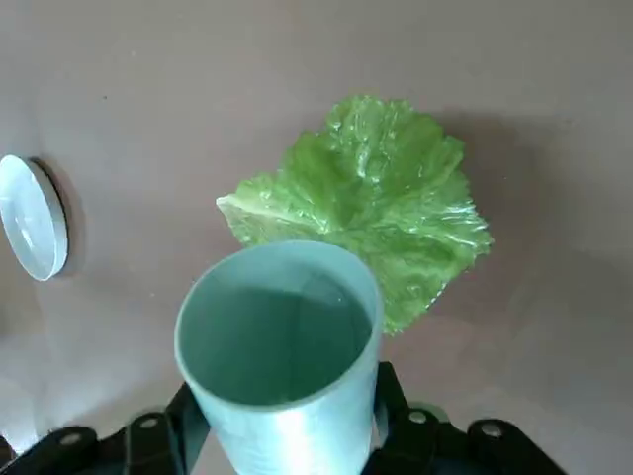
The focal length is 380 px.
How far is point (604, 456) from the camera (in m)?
0.22
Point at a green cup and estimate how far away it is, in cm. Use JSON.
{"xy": [288, 436], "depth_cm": 10.5}
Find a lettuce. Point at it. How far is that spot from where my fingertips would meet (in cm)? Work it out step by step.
Where the fingertips would meet: at (296, 373), depth ≈ 15.6 cm
Lettuce: at (386, 187), depth ≈ 19.7 cm
Ahead = object depth - fingertip depth = 19.7 - 15.6 = 4.1 cm
Right of the fingertips ≈ 4.4 cm
Down from the fingertips ≈ -8.1 cm
Distance = sqrt(ahead^2 + right^2 + down^2) = sqrt(4.1^2 + 4.4^2 + (-8.1)^2) = 10.1 cm
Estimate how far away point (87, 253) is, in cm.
51.0
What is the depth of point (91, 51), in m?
0.40
